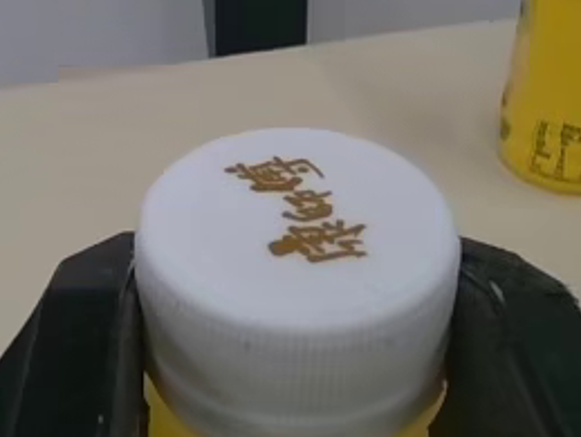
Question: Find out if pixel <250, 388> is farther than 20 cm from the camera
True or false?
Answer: False.

